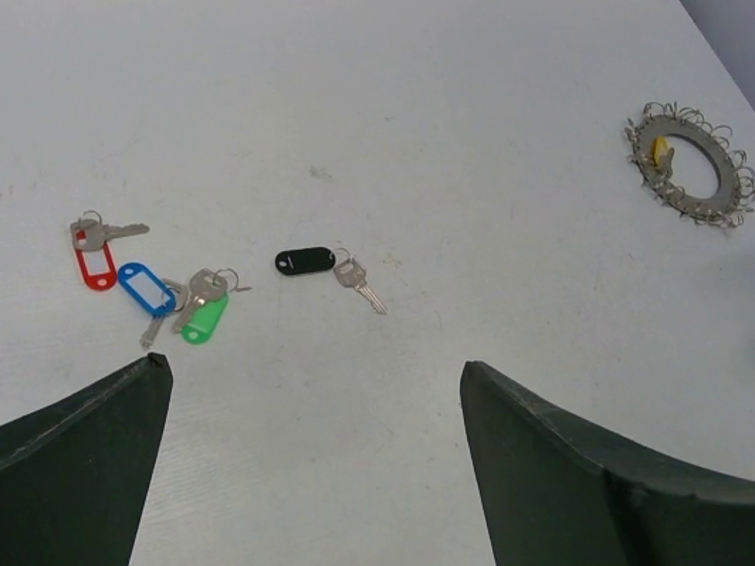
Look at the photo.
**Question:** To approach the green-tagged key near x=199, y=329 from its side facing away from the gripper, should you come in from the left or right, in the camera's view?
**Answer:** Left

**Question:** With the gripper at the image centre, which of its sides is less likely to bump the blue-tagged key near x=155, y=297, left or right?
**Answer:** Right

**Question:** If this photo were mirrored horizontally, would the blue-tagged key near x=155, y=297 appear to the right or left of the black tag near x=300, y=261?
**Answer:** Right

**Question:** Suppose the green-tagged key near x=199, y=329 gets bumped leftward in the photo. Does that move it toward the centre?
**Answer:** No

